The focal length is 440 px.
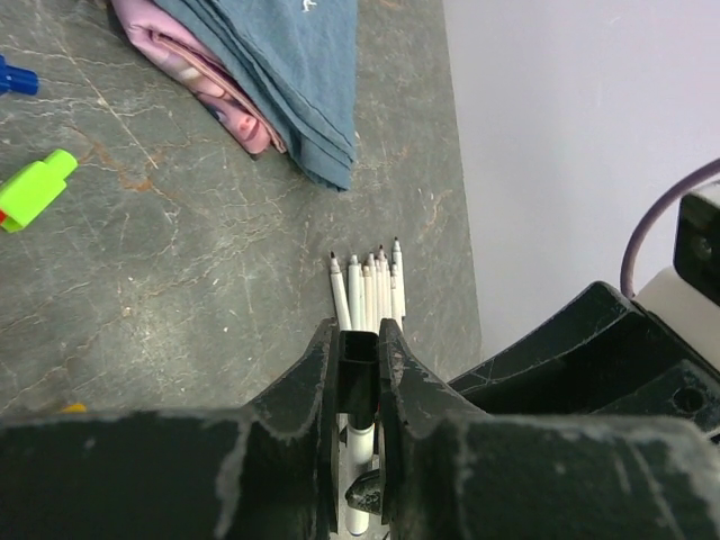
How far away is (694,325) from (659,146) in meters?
0.629

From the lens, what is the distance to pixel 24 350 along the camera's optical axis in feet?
0.516

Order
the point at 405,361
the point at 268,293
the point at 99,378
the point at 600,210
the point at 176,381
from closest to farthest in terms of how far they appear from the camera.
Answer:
the point at 405,361 < the point at 99,378 < the point at 176,381 < the point at 268,293 < the point at 600,210

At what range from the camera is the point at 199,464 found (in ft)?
0.106

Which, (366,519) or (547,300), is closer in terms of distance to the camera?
(366,519)

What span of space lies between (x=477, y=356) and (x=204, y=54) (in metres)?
0.625

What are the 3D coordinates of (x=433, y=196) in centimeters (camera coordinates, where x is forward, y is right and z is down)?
(60.0, 9.1, -10.0)

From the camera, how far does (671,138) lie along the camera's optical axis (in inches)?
25.62

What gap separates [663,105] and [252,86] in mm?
666

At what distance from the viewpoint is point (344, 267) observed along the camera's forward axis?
1.211 ft

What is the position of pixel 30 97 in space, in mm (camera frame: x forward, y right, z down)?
(167, -129, -66)

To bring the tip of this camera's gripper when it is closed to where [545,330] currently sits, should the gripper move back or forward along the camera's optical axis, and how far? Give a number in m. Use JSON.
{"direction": "forward", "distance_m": 0.028}

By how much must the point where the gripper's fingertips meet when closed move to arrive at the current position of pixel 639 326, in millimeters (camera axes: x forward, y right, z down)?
(18, 107, 3)

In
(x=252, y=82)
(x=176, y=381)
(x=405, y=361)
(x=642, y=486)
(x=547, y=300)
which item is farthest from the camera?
(x=547, y=300)

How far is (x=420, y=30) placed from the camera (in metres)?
0.617

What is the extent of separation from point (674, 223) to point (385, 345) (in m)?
0.716

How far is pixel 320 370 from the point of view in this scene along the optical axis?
0.096 meters

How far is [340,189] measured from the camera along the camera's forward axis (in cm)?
34.2

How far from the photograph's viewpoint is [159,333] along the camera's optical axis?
20.7cm

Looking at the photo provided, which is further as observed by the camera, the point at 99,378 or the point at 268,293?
the point at 268,293

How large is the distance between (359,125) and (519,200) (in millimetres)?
434

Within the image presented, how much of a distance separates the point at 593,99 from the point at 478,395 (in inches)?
27.17

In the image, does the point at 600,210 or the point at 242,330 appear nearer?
the point at 242,330

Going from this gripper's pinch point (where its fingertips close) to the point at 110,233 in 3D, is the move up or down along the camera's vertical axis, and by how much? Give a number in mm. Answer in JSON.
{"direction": "up", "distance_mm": 35}

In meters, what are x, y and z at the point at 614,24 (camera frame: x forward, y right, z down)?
(0.668, 0.382, -0.378)

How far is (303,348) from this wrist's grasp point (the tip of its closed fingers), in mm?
166

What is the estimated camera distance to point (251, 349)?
0.261 metres
